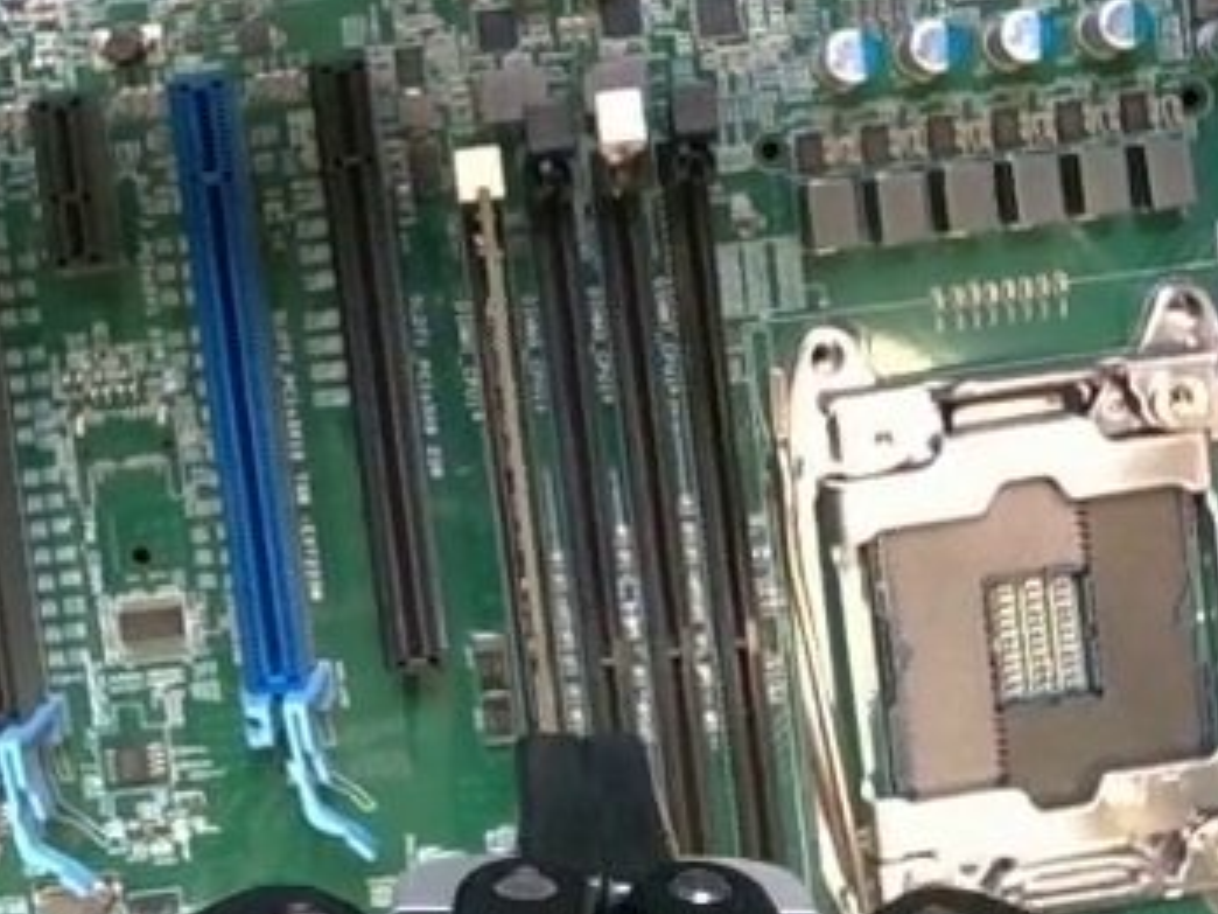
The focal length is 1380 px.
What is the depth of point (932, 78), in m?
0.21
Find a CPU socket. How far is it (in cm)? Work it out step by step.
Location: (1030, 558)
Opposite edges: (1008, 377), (1075, 909)
Span in pixels = sqrt((1075 - 1008)^2 + (909 - 377)^2) = 536 px
True span: about 8.3 cm
Distance = focal length * true span / span in pixels = 1380 * 8.3 / 536 = 21.4 cm
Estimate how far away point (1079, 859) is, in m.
0.21
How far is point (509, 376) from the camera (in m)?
0.21
